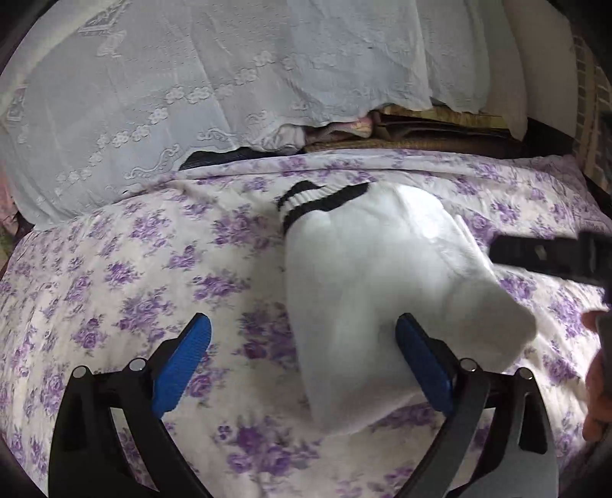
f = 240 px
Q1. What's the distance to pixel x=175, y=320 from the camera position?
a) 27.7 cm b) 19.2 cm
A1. b) 19.2 cm

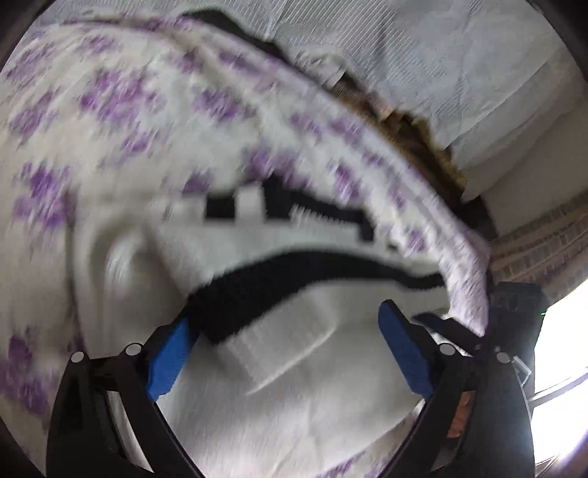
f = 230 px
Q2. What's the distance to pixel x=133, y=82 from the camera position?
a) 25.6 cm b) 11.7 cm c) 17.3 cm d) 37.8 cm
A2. b) 11.7 cm

